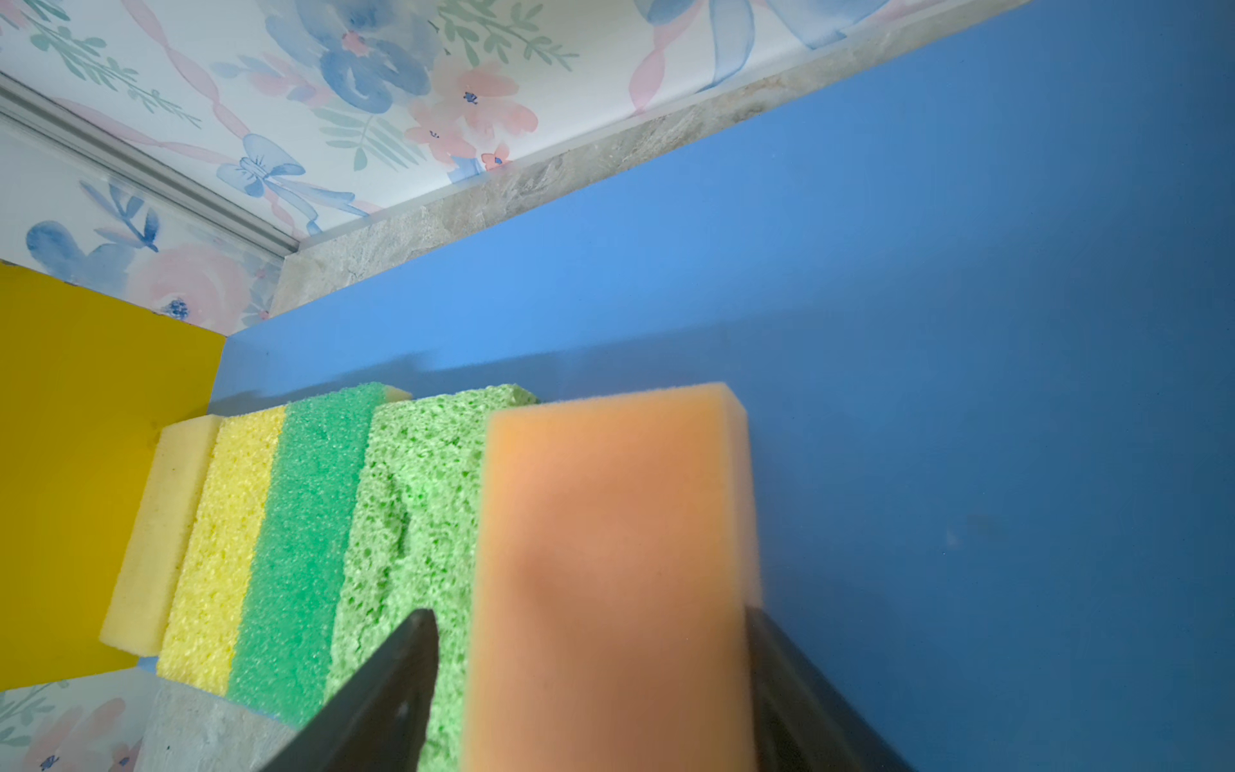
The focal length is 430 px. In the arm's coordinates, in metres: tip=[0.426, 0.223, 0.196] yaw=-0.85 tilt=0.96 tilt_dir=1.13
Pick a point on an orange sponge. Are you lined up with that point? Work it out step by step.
Orange sponge: at (615, 568)
Going straight down, the gripper lands at: (587, 631)
Offset right in the image: about 0.007 m
Offset up in the image: about 0.012 m
Image right, in the arm's axes = (cos(yaw), sin(yaw)) = (cos(-0.85), sin(-0.85)) = (0.660, -0.751)
Image up, in the arm's axes = (-sin(yaw), cos(yaw)) = (0.751, 0.660)
Move = offset right * image right + offset up * image up = 0.007 * (0.660, -0.751) + 0.012 * (0.751, 0.660) = (0.014, 0.003) m
Goal = tip + move = (0.426, 0.223) + (0.014, 0.003) = (0.440, 0.226) m
Length of the move = sqrt(0.014^2 + 0.003^2) = 0.014 m
Lined up (within 0.02 m)? 0.014 < 0.02, so yes
